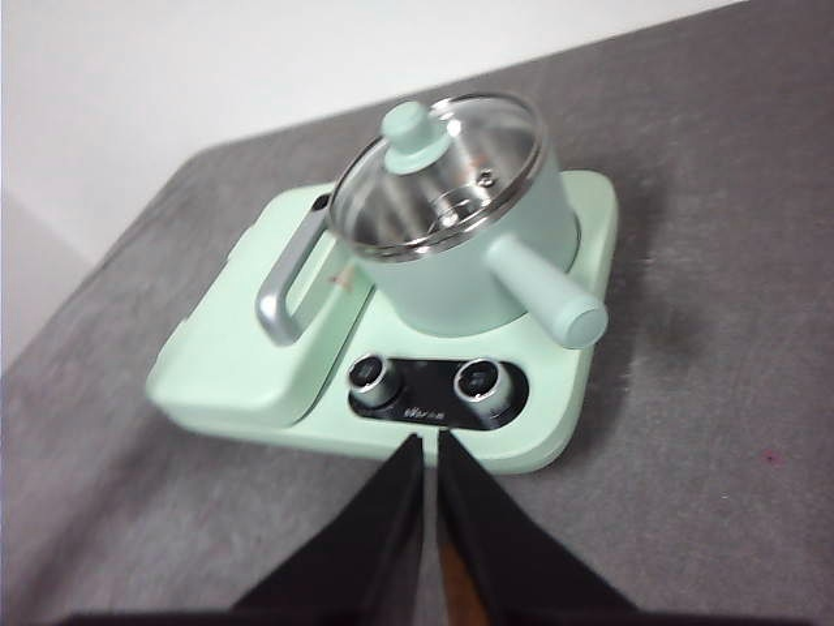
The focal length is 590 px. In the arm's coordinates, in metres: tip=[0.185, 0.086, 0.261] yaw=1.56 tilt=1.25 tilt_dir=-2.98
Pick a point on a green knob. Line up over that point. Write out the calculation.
Green knob: at (418, 137)
Where the gripper would land: below the picture
Offset right in the picture ~ -0.033 m
Offset up in the picture ~ 0.274 m
Picture right, in the arm's axes = (cos(yaw), sin(yaw)) = (cos(1.56), sin(1.56)) = (0.011, 1.000)
Picture up, in the arm's axes = (-sin(yaw), cos(yaw)) = (-1.000, 0.011)
Move = offset right * picture right + offset up * picture up = -0.033 * (0.011, 1.000) + 0.274 * (-1.000, 0.011) = (-0.274, -0.030) m
New position = tip + move = (0.185, 0.086) + (-0.274, -0.030) = (-0.089, 0.056) m
Distance to move = sqrt((-0.274)**2 + (-0.030)**2) = 0.276 m
Lined up before the move (within 0.02 m)? 0.276 >= 0.02, so no
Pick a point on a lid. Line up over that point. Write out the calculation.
Lid: at (447, 168)
Where the gripper would land: below the picture
Offset right in the picture ~ -0.025 m
Offset up in the picture ~ 0.268 m
Picture right, in the arm's axes = (cos(yaw), sin(yaw)) = (cos(1.56), sin(1.56)) = (0.011, 1.000)
Picture up, in the arm's axes = (-sin(yaw), cos(yaw)) = (-1.000, 0.011)
Move = offset right * picture right + offset up * picture up = -0.025 * (0.011, 1.000) + 0.268 * (-1.000, 0.011) = (-0.268, -0.022) m
New position = tip + move = (0.185, 0.086) + (-0.268, -0.022) = (-0.083, 0.064) m
Distance to move = sqrt((-0.268)**2 + (-0.022)**2) = 0.269 m
Lined up before the move (within 0.02 m)? 0.269 >= 0.02, so no
